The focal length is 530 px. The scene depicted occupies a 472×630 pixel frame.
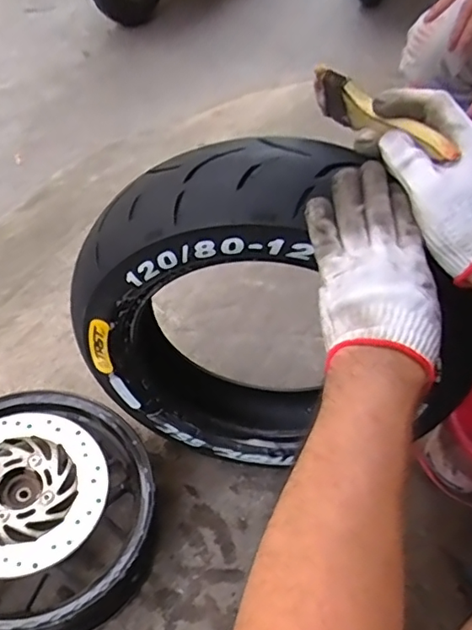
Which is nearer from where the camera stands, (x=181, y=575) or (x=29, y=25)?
(x=181, y=575)

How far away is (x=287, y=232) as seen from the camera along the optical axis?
46.5cm

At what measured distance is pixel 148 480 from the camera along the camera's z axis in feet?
2.175

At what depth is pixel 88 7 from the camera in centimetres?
222.2

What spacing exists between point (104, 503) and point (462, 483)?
1.667 ft

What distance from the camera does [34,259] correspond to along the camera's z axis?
1.189 meters

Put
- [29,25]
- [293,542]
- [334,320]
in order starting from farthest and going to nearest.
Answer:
[29,25] > [334,320] > [293,542]

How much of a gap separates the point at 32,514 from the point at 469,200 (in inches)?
21.43

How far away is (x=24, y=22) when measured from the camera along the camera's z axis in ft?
7.066

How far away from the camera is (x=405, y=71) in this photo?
1131mm

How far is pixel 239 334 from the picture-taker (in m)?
1.006

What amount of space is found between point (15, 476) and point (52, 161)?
1177 millimetres

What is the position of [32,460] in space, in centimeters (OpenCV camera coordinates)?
(-25.9, 18.4, 63.3)

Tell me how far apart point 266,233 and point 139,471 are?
1.240 ft

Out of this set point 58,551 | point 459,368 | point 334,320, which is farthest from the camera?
point 459,368

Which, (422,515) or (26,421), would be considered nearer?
(26,421)

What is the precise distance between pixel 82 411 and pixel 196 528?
0.238 m

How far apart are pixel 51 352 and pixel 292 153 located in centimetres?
64.3

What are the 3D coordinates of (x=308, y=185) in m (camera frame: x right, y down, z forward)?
(0.056, -0.101, 0.463)

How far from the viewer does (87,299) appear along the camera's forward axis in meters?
0.566

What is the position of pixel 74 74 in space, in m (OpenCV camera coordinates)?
(-0.549, -0.788, 1.888)

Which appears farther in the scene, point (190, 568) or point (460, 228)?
point (190, 568)

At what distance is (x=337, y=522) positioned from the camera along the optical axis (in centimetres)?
23.7
